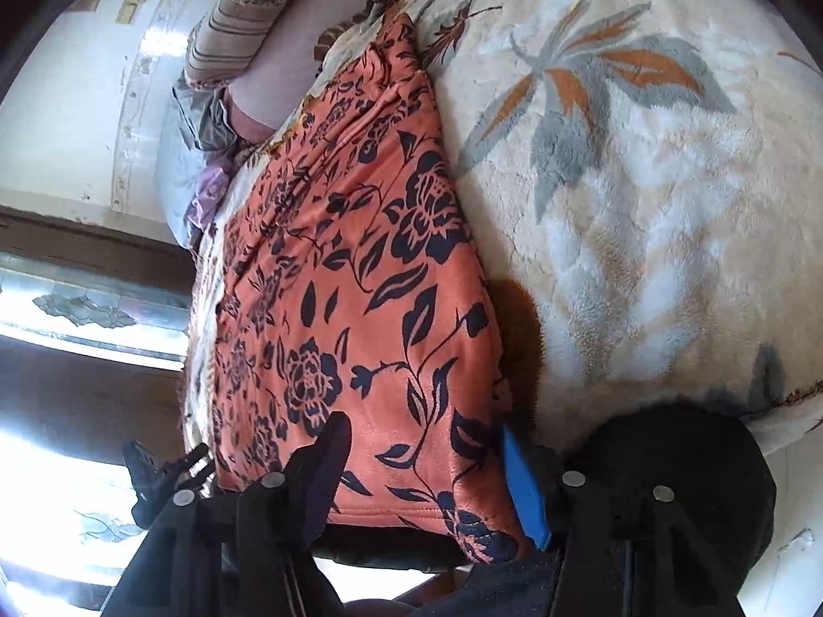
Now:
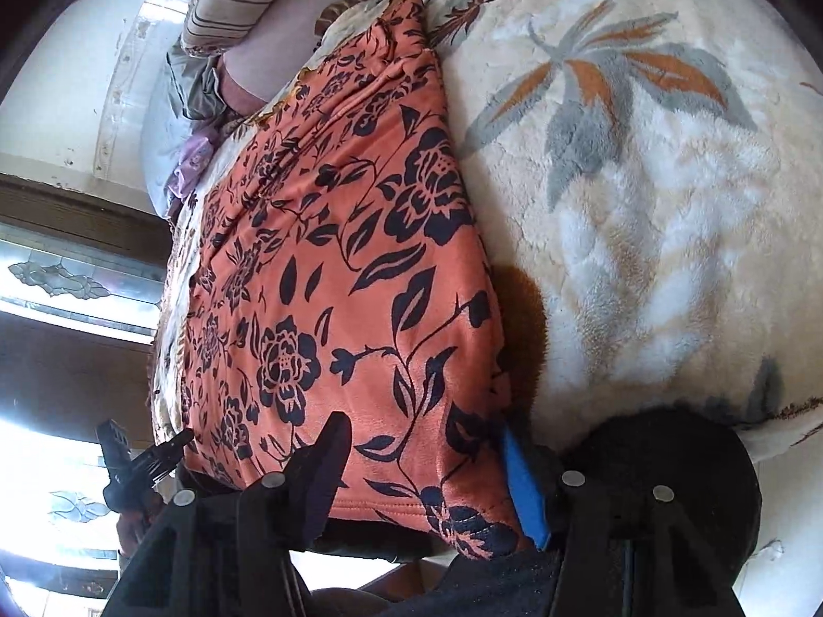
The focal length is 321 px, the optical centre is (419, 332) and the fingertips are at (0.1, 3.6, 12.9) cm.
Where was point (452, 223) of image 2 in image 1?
[449, 243]
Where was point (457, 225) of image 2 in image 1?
[454, 244]
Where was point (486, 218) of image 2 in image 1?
[481, 234]
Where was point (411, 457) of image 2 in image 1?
[425, 463]
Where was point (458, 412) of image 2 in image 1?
[460, 418]
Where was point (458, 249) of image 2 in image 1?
[455, 267]
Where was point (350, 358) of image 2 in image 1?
[367, 373]
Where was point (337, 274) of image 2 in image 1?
[351, 297]
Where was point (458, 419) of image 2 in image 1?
[460, 425]
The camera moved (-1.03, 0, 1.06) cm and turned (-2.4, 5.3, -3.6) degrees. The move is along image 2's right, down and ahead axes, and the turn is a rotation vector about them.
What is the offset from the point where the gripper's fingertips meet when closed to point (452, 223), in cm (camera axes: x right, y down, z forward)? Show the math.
Same point in image 1: (449, 243)
Lens distortion: small
Without the rotation = (449, 243) rotated by (2.4, -5.3, 3.6) degrees = (425, 230)
Parallax in x = 425 - 452 = -27 px
Pixels from centre = 425 - 419 = 6 px
Depth = (focal length · move right - pixels from centre · move ahead) / parallax = (321 · (-1.03) - 6 · 1.06) / (-27) = (-330.63 - 6.36) / (-27) = -336.99 / (-27) = 12.5 cm
Right of the camera ≈ 1.4 cm
Down from the camera ≈ -4.4 cm
From the fingertips = (right, down, depth) - fingertips = (1.4, -4.4, 12.5) - (0.1, 3.6, 12.9) = (1.3, -8.0, -0.4) cm
Would closing now pinch that exact spot? no
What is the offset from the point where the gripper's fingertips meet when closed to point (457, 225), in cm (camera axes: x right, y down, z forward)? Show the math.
Same point in image 1: (454, 244)
Lens distortion: small
Without the rotation = (454, 244) rotated by (2.4, -5.3, 3.6) degrees = (430, 231)
Parallax in x = 430 - 457 = -27 px
Pixels from centre = 430 - 419 = 11 px
Depth = (focal length · move right - pixels from centre · move ahead) / parallax = (321 · (-1.03) - 11 · 1.06) / (-27) = (-330.63 - 11.66) / (-27) = -342.29 / (-27) = 12.7 cm
Right of the camera ≈ 1.6 cm
Down from the camera ≈ -4.4 cm
From the fingertips = (right, down, depth) - fingertips = (1.6, -4.4, 12.7) - (0.1, 3.6, 12.9) = (1.5, -8.0, -0.2) cm
Would closing now pinch that exact spot? no
